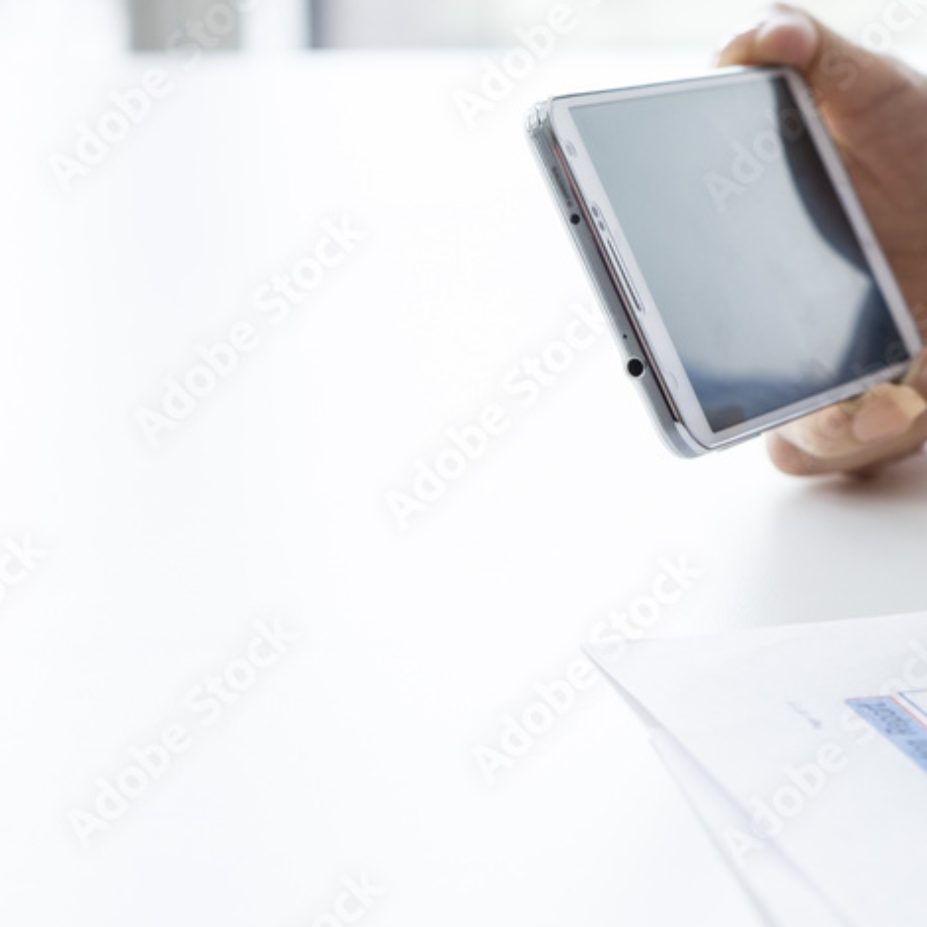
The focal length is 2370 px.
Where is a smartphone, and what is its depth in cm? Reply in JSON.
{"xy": [726, 249], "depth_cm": 59.7}
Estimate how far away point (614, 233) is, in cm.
56.4
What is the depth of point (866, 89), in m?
0.685
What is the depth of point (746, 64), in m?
0.663
